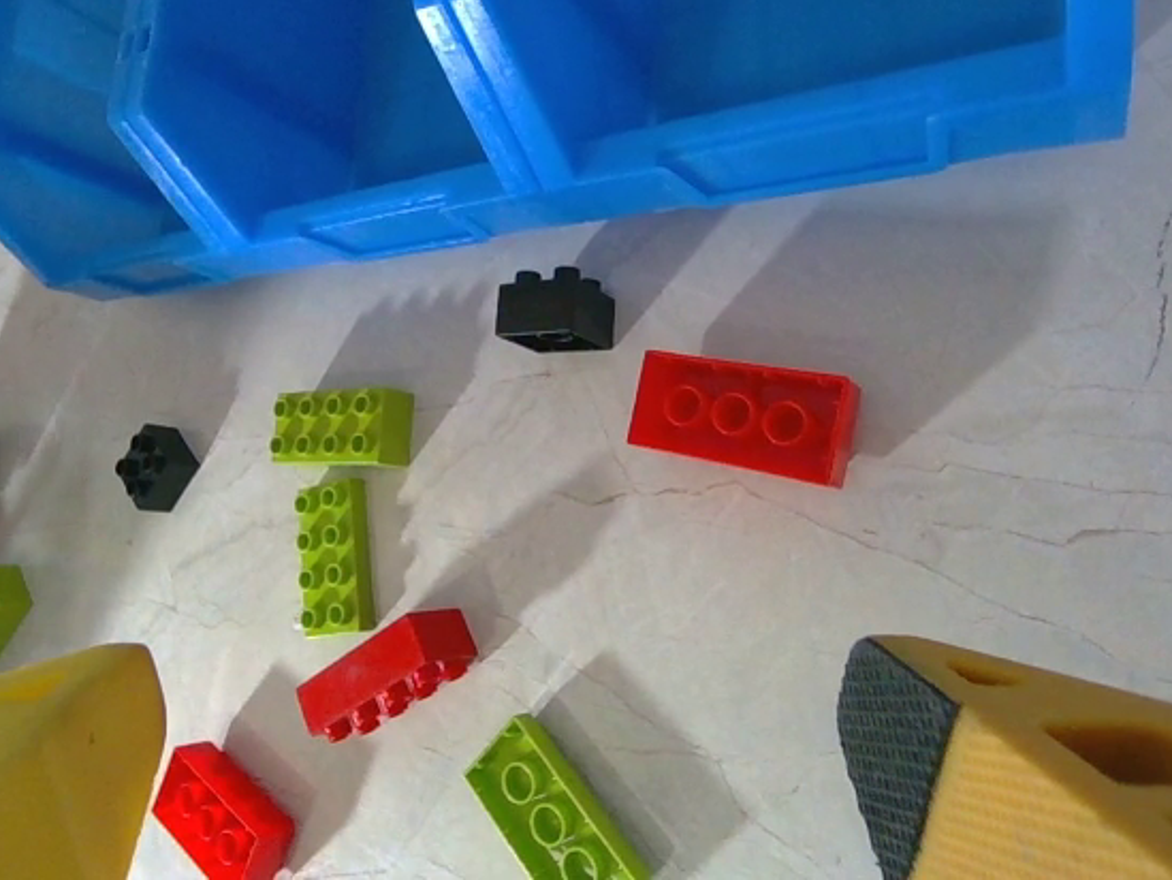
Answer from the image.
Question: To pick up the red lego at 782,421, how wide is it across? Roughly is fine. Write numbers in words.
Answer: three centimetres

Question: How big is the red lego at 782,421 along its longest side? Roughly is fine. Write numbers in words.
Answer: six centimetres

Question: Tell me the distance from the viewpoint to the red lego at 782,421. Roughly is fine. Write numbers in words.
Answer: twenty-five centimetres

